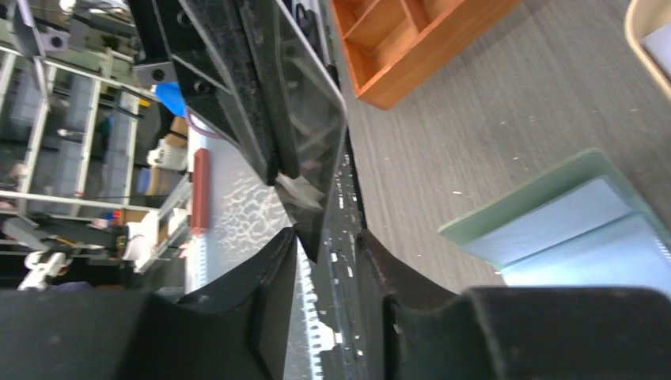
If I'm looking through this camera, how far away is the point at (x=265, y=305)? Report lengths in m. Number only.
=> 0.070
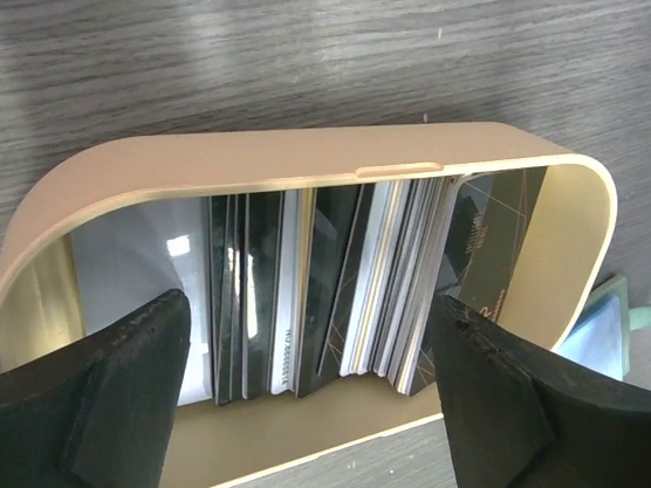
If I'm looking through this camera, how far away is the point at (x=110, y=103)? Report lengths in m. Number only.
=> 0.127
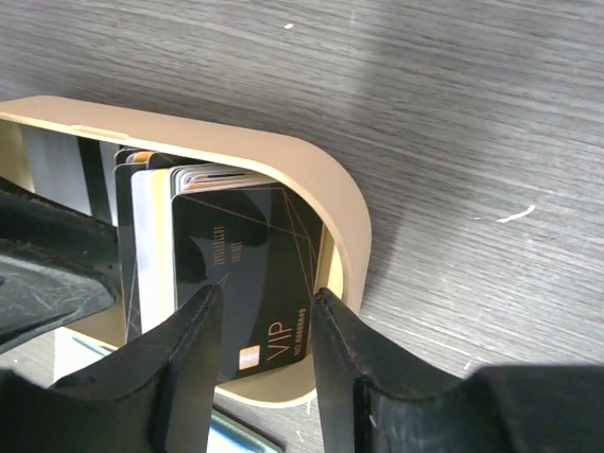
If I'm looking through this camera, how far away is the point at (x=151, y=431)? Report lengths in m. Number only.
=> 0.059
